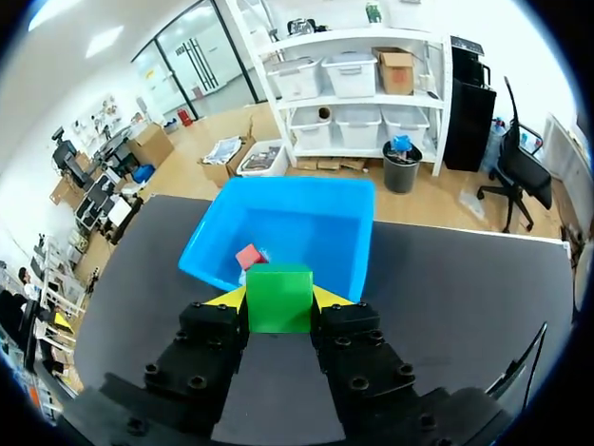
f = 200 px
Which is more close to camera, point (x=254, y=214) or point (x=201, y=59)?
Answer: point (x=254, y=214)
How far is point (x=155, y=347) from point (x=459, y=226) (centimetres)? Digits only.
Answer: 139.1
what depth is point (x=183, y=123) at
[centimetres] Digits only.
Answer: 319.9
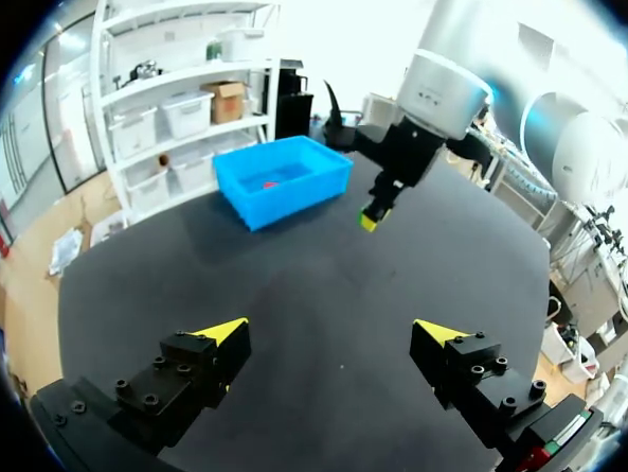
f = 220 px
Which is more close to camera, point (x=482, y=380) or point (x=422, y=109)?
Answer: point (x=482, y=380)
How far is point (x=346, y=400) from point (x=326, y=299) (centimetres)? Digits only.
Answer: 13.1
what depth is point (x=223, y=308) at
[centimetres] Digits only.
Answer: 25.5
